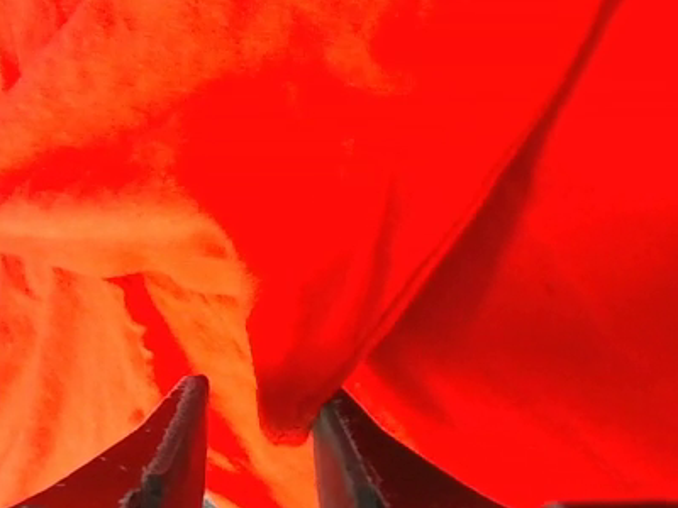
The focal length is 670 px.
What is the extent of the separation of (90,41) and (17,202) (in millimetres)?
53

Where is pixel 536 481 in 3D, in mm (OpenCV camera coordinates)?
(41, 48, 141)

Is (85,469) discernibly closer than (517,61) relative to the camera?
Yes

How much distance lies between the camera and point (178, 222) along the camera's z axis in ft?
0.512

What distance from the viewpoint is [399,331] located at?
0.152 meters

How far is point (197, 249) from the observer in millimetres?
161

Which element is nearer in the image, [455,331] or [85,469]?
[85,469]

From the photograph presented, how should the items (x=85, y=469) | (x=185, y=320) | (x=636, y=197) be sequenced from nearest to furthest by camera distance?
(x=85, y=469) → (x=636, y=197) → (x=185, y=320)

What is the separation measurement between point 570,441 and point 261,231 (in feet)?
0.252

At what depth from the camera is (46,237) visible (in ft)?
0.592

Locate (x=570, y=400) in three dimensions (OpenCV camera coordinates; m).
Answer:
(0.045, 0.029, 0.133)

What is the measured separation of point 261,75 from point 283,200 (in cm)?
2.7

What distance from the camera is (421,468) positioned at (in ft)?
0.296

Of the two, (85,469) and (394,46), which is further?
(394,46)

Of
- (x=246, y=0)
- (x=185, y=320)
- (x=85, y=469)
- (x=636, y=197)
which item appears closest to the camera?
(x=85, y=469)

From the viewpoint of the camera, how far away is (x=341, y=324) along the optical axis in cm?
14.1

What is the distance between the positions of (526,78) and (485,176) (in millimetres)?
18

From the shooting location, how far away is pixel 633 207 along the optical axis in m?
0.118

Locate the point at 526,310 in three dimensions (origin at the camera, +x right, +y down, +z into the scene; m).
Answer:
(0.036, 0.011, 0.133)

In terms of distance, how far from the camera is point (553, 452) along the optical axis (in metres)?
0.138

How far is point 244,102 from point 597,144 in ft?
0.235

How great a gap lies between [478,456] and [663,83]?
0.082 m

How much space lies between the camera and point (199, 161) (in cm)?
15.2
